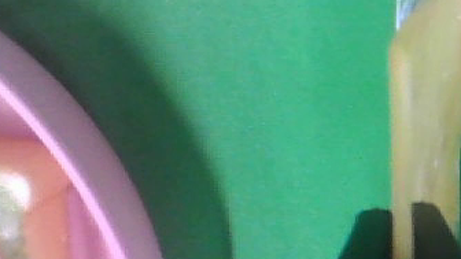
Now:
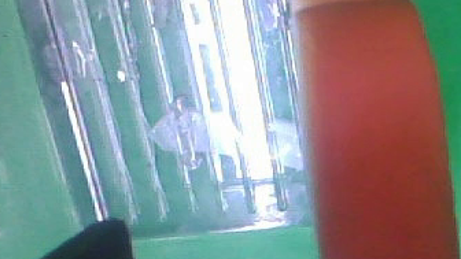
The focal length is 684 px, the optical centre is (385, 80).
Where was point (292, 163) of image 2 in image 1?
out of view
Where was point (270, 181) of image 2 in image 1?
out of view
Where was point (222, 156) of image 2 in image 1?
out of view
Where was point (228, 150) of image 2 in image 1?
out of view
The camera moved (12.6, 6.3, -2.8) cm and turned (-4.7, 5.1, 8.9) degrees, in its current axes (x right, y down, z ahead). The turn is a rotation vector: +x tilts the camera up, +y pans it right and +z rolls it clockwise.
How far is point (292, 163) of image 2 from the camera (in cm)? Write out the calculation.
Match in image 1: out of view, so can't triangulate
Estimated depth ≈ 25.3 cm
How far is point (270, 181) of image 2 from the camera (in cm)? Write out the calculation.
Match in image 1: out of view, so can't triangulate
Estimated depth ≈ 25.5 cm
